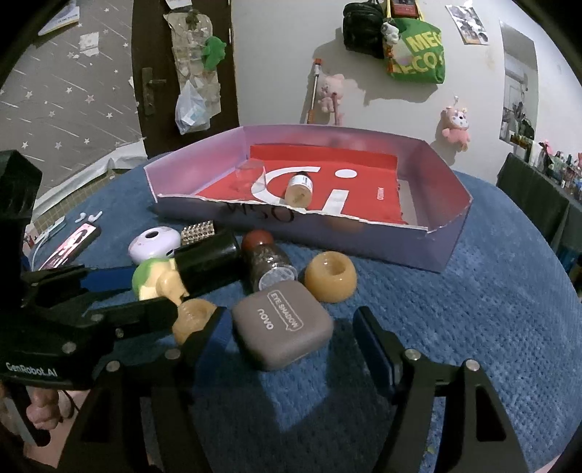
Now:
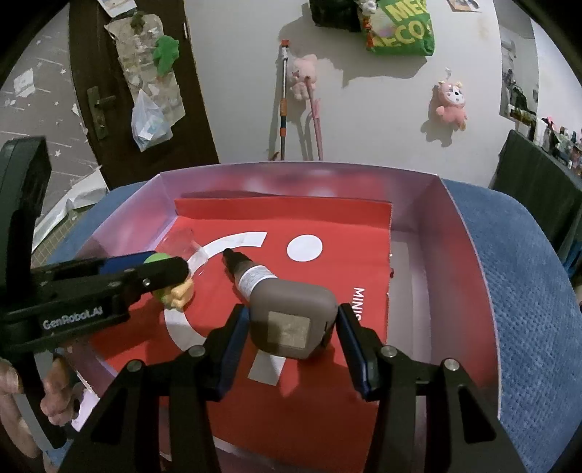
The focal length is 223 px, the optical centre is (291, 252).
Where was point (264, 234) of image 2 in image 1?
[318, 167]
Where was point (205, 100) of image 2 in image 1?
[239, 103]
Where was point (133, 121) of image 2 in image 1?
[178, 106]
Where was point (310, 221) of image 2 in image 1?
[347, 163]
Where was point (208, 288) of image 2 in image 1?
[285, 184]
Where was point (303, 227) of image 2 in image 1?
[343, 165]
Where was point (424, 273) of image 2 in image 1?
[418, 190]
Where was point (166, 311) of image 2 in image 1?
[253, 192]
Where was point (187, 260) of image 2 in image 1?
[265, 174]
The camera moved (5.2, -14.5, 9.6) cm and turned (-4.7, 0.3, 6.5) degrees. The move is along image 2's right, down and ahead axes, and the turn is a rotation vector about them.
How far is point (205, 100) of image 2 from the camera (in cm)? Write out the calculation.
Match in image 1: (239, 103)
Lens distortion: too large to triangulate
Estimated depth ~ 112.4 cm
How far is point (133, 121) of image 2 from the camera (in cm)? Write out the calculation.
Match in image 1: (178, 106)
Lens distortion: too large to triangulate
Estimated depth ~ 69.2 cm
